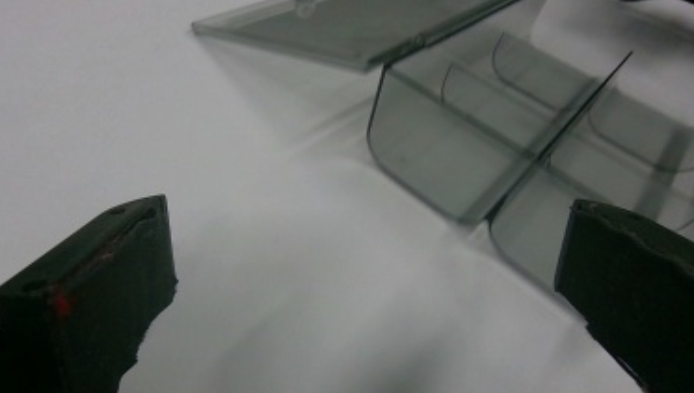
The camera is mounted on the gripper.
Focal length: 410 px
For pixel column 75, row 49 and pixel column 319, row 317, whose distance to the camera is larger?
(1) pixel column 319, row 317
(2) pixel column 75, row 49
(2) pixel column 75, row 49
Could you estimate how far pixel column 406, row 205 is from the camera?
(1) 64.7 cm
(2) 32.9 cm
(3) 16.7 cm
(3) 16.7 cm
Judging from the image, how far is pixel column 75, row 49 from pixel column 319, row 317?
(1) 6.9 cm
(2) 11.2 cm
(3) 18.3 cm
(3) 18.3 cm
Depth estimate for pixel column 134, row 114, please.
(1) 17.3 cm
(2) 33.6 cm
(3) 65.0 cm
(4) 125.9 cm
(1) 17.3 cm
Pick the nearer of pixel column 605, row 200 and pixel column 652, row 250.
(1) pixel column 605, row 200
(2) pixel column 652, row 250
(2) pixel column 652, row 250
